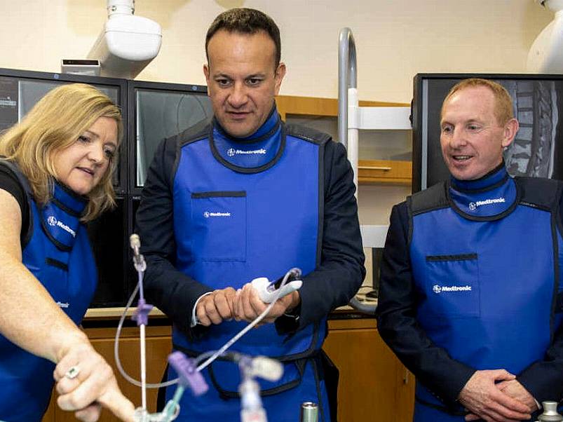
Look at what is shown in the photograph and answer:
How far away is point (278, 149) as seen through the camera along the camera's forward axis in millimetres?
1605

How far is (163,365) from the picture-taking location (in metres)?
2.81

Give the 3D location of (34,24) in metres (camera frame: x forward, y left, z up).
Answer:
(3.91, 1.37, 1.03)

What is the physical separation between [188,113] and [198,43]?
5.89ft

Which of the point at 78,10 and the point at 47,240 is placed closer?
the point at 47,240

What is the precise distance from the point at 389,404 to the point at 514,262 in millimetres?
1692

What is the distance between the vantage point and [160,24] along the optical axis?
13.5 ft

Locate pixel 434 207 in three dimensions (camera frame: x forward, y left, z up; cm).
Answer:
(184, -39, 1)

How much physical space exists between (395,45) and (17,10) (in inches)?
89.6

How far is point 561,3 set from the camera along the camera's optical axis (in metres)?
2.49

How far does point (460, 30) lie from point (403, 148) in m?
0.95

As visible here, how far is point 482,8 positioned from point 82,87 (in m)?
3.86

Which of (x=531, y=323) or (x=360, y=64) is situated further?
(x=360, y=64)

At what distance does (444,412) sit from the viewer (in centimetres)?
171

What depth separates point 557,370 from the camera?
1.66 m

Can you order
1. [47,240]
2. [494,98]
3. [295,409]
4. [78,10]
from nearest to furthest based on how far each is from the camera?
[47,240] → [295,409] → [494,98] → [78,10]

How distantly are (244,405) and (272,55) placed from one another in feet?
3.68

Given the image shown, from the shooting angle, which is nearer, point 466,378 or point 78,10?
point 466,378

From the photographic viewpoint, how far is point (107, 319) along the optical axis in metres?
2.71

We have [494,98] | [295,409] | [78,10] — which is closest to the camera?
[295,409]

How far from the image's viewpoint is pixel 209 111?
258 centimetres

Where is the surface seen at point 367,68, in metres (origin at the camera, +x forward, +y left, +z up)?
(4.51, -0.54, 0.89)

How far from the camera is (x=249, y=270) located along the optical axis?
1517 millimetres
